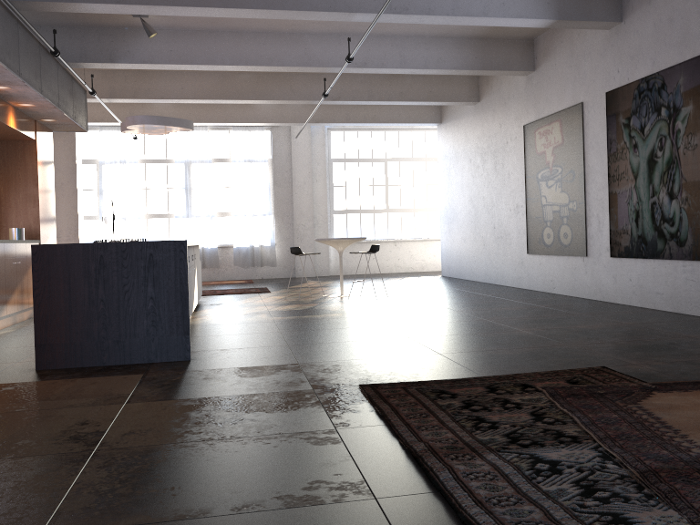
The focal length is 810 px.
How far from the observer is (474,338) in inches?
282

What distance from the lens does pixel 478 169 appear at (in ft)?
50.8

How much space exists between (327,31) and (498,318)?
5397mm

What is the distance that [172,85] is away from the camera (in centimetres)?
1446

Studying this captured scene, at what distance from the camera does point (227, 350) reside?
7103 millimetres

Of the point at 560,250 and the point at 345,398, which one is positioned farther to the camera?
the point at 560,250

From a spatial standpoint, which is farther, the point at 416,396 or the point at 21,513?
the point at 416,396

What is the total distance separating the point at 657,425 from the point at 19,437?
3.09 meters

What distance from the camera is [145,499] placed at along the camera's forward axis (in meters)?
3.06

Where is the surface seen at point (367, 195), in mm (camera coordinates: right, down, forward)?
(468, -1740, 20970)

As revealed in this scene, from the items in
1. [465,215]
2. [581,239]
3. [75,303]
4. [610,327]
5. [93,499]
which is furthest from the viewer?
[465,215]

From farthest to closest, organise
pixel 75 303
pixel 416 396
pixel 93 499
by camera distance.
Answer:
pixel 75 303
pixel 416 396
pixel 93 499

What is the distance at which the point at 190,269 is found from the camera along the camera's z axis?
31.8ft

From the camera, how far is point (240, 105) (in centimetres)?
1745

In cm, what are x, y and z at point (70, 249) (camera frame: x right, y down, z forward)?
(-214, -10, 646)

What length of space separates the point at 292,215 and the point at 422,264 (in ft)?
11.9

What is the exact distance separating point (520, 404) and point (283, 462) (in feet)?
4.72

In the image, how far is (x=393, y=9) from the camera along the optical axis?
9122 mm

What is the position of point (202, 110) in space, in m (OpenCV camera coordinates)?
(-3.09, -3.21, 17.34)

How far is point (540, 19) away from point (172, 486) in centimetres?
781

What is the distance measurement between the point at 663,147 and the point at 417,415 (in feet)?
19.5

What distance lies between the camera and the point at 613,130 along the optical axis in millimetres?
9866

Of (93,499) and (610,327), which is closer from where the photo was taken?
(93,499)
